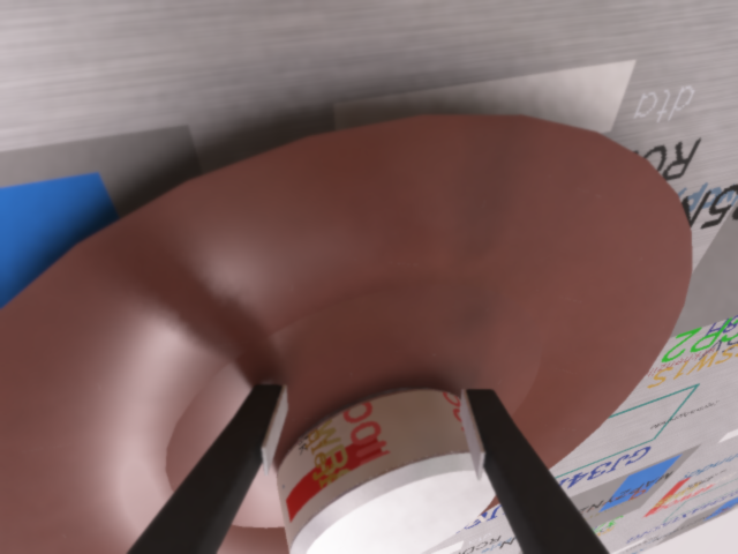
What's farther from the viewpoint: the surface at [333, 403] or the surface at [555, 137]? surface at [333, 403]
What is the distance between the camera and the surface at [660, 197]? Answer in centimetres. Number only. 13.2
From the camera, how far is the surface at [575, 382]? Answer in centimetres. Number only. 20.8
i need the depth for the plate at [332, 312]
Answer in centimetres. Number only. 13.3
